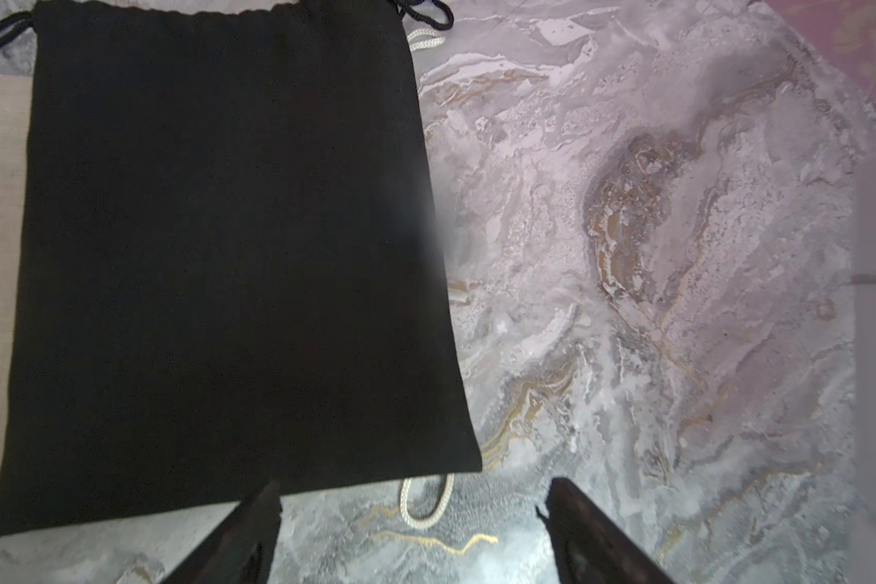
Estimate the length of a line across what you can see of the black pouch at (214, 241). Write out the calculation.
Physical size: about 19.6 cm
Edges: (19, 268), (433, 212)
Size in pixels = sqrt((433 - 19)^2 + (268 - 212)^2) = 418 px
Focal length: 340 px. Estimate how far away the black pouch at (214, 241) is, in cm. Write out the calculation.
Depth = focal length * physical size / size in pixels = 340 * 19.6 / 418 = 15.9 cm
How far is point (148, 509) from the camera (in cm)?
15.2
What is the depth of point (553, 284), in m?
0.20
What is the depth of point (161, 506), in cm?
15.3
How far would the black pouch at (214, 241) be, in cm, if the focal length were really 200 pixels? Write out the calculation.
Depth = focal length * physical size / size in pixels = 200 * 19.6 / 418 = 9.4 cm
